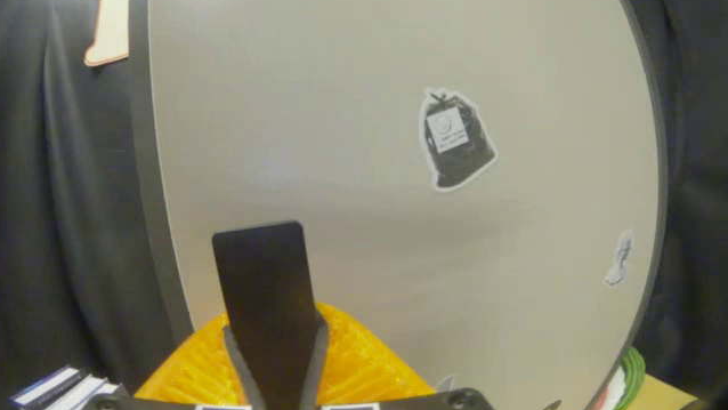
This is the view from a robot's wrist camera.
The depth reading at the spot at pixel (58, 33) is 664 millimeters.
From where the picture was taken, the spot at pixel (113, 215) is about 724 millimeters away.
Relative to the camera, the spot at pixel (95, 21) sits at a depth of 698 millimeters.
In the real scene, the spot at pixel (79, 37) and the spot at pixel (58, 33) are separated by 81 millimeters, point to point.
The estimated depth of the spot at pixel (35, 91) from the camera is 634 millimeters.
